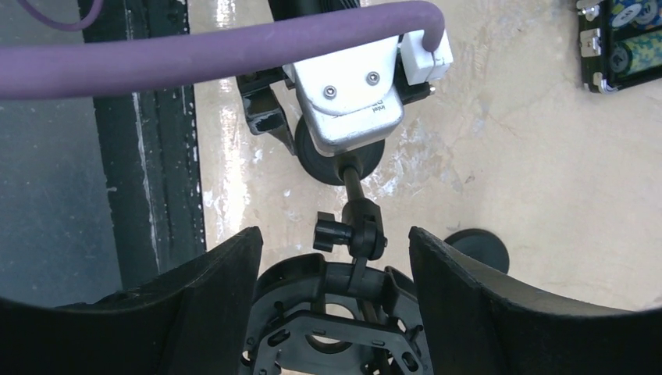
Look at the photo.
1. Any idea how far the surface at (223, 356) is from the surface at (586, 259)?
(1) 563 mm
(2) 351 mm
(1)
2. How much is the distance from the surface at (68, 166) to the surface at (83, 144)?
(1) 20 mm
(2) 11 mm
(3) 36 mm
(3)
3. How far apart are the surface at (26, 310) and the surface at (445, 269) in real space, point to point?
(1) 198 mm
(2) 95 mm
(2)
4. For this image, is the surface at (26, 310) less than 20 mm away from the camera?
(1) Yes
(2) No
(2)
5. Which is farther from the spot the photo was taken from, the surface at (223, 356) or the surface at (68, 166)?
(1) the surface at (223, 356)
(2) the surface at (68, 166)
(2)
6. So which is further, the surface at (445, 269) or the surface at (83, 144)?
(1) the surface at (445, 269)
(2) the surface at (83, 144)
(2)
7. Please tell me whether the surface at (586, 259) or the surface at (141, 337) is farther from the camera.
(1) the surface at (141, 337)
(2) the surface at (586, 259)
(2)
